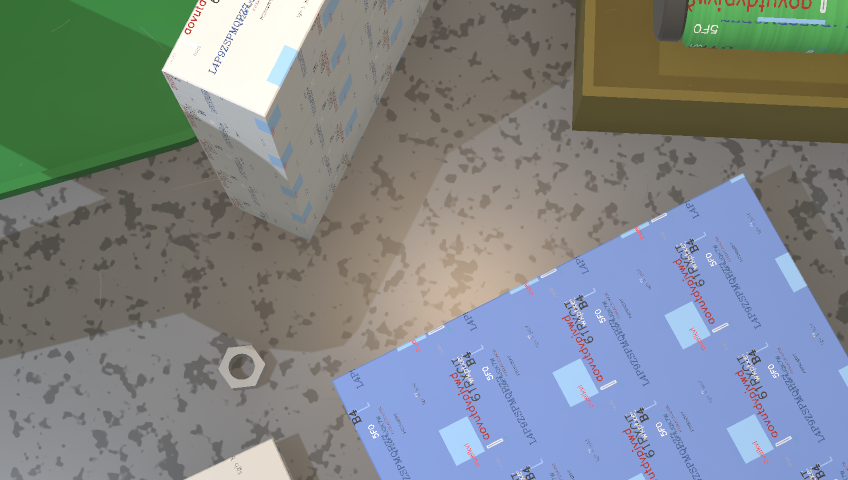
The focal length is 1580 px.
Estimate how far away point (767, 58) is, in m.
1.035
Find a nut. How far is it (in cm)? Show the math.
Pixel: (228, 364)
Endpoints: (228, 348), (256, 387)
Size in pixels = √((256 - 228)² + (387 - 348)²) = 48 px
Actual size ≈ 3.0 cm
Distance = focal length · actual size / size in pixels = 1580 · 3.0 / 48 = 98.8 cm
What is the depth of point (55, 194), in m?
1.022
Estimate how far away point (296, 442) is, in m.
0.987
